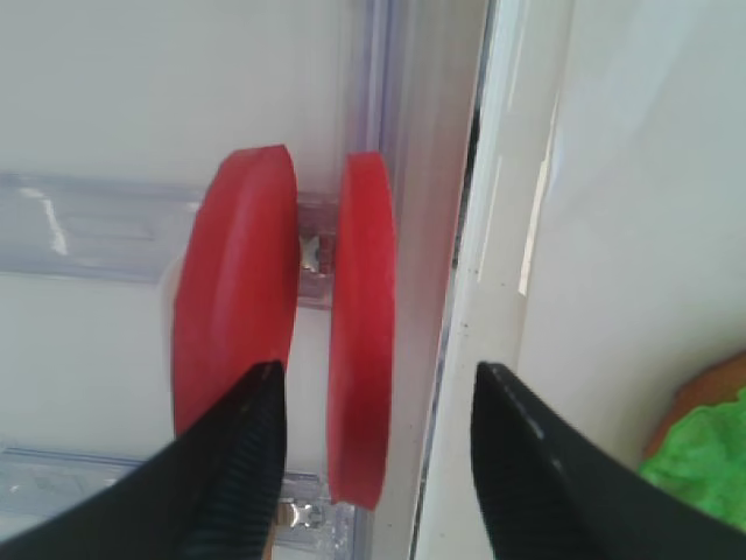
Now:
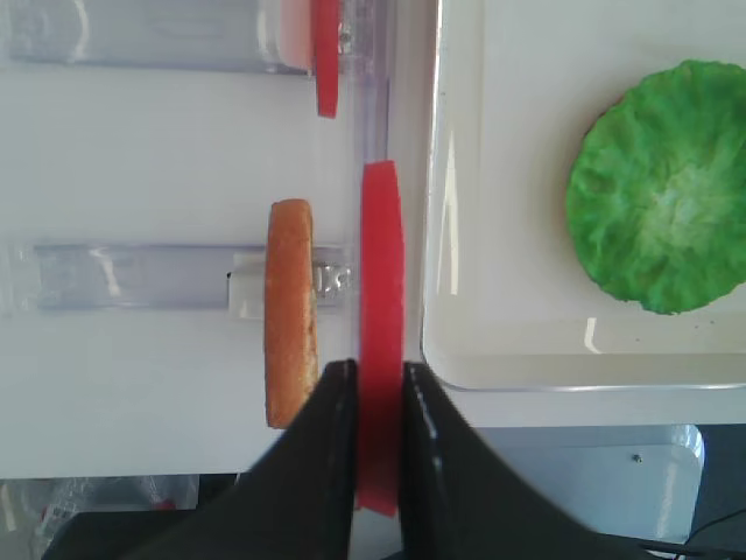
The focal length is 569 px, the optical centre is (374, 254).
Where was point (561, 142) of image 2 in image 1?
[636, 398]
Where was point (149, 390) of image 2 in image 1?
out of view
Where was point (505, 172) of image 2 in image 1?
hidden
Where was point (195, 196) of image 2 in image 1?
[131, 413]
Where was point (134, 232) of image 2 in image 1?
[64, 442]
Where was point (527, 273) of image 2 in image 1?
hidden
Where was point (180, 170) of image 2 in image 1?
[111, 386]
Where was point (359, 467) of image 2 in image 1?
on the gripper
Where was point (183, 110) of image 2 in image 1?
[109, 322]
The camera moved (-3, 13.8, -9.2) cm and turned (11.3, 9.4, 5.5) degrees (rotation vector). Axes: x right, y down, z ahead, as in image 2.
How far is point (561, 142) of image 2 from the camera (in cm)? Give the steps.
Match in image 1: (636, 398)
Lens distortion: small
Without the rotation = (636, 398) rotated by (-11.3, -9.4, -5.5) degrees = (561, 489)
Parallax in y = 489 − 142 = 347 px
Pixels from centre = 489 − 254 = 235 px
Depth = (focal length × move down − pixels from centre × move ahead) ÷ parallax = (569 × 13.8 − 235 × (-9.2)) ÷ 347 = (7852.2 − (-2162)) ÷ 347 = 10014.2 ÷ 347 = 28.9 cm
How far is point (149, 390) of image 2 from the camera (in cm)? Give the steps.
Match in image 1: out of view, so can't triangulate
Depth ≈ 29.5 cm
